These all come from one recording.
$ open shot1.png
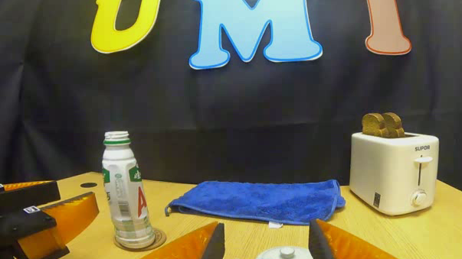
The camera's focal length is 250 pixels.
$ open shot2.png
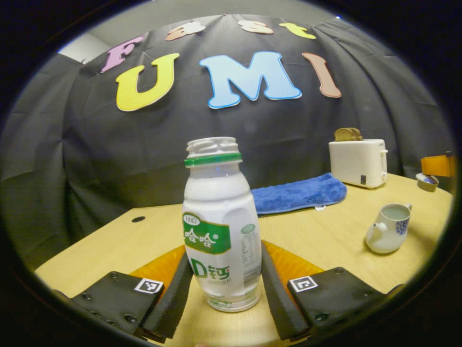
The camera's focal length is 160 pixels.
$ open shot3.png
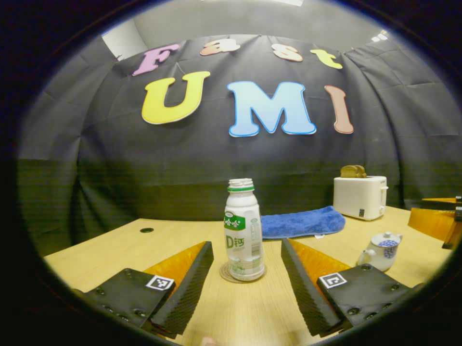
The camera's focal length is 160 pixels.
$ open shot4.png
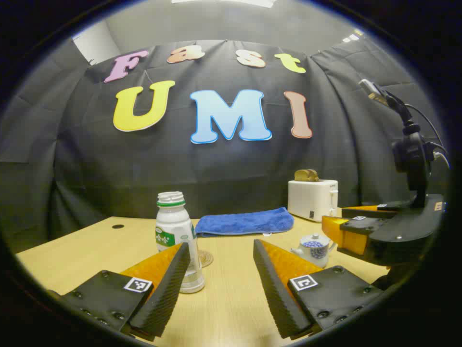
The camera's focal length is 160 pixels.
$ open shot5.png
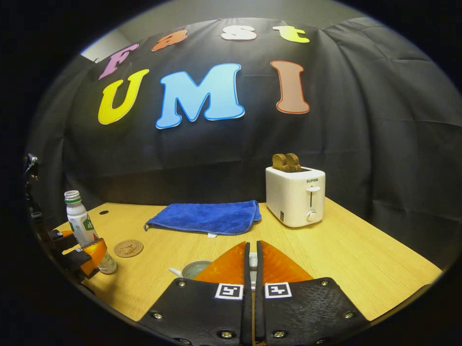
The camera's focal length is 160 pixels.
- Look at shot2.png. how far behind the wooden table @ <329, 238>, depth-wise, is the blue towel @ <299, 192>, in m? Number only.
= 0.194
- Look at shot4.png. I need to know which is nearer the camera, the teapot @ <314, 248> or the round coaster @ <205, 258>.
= teapot
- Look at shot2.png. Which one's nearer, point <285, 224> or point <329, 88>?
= point <285, 224>
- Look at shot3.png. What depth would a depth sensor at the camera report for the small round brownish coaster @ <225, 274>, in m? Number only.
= 0.241
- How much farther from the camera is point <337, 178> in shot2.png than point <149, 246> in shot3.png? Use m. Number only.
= 0.139
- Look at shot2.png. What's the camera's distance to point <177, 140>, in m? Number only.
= 0.536
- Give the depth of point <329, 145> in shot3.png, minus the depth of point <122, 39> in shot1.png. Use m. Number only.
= -0.117
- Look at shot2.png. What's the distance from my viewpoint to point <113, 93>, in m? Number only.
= 0.496
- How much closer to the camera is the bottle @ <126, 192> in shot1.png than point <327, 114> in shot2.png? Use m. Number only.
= 0.201
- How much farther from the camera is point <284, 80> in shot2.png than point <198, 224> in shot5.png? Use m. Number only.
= 0.084
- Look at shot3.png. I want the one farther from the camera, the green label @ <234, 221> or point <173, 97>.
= point <173, 97>
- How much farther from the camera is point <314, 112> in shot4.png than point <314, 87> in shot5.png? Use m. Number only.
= 0.200
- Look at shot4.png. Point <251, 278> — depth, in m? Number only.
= 0.234
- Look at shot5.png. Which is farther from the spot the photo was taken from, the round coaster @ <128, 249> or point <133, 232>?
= point <133, 232>
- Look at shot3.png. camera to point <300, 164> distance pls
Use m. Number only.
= 0.578
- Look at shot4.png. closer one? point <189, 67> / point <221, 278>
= point <221, 278>
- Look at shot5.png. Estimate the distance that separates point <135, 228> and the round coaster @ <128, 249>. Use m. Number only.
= 0.148
